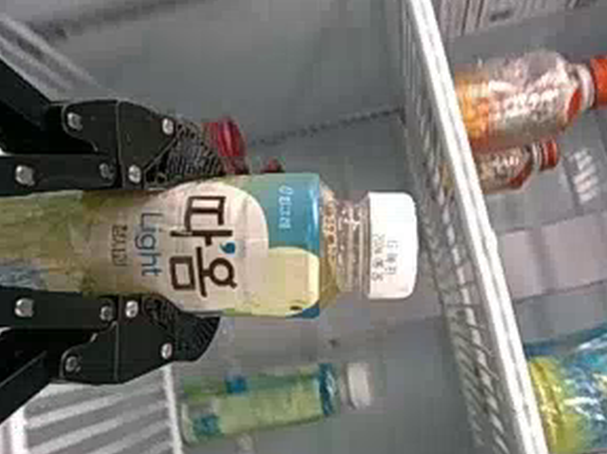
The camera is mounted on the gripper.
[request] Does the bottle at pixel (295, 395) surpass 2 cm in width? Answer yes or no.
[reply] yes
